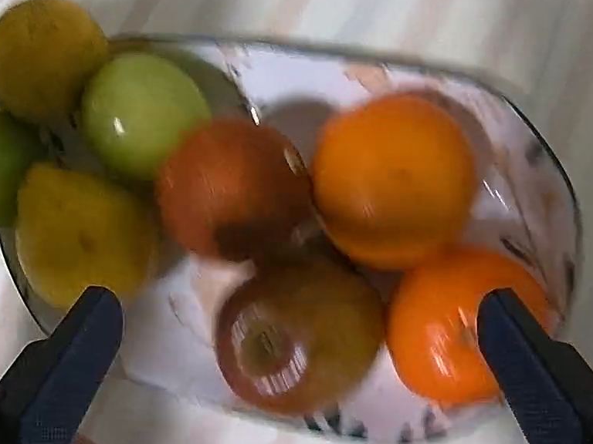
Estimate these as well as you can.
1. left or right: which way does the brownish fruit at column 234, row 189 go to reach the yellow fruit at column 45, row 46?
Left
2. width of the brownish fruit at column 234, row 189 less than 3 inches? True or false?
True
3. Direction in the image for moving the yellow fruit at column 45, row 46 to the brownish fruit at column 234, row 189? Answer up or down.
Down
